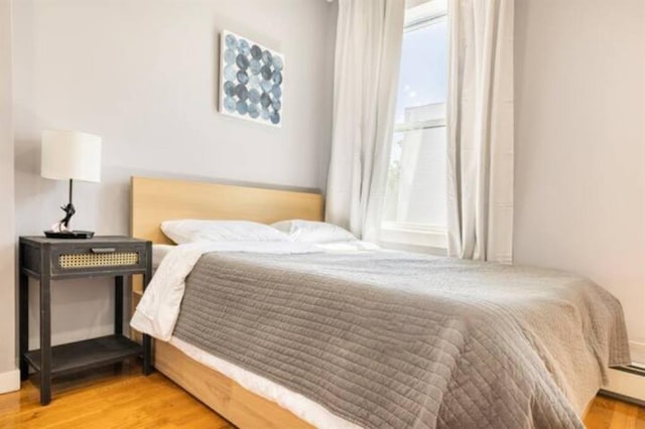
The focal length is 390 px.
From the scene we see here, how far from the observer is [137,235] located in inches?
88.1

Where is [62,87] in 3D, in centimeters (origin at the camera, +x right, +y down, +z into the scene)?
(-133, -65, 202)

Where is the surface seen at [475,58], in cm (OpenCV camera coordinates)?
(94, -96, 242)

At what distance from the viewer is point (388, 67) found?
2.92 m

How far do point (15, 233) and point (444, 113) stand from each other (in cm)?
263

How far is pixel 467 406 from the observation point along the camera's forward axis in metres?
0.90

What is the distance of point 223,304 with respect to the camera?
5.14ft

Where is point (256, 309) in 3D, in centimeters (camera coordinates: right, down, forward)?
(-24, 35, 143)

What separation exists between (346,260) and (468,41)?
1.65m

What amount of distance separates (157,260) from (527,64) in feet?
7.87

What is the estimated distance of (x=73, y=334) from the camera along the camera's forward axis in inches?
82.0

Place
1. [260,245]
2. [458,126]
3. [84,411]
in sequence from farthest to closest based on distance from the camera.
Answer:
[458,126]
[260,245]
[84,411]

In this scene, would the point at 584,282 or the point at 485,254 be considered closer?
the point at 584,282

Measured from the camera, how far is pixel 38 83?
194 cm

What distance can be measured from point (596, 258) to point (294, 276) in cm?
171

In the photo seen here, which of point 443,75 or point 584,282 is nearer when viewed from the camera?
point 584,282

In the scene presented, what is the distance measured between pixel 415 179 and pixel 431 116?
18.8 inches

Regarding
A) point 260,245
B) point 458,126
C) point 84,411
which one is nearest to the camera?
point 84,411

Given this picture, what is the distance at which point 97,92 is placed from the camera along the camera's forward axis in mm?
2137

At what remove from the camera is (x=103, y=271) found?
70.4 inches

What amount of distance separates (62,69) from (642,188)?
9.83 feet

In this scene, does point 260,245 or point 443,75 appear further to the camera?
point 443,75

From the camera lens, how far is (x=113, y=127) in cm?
220
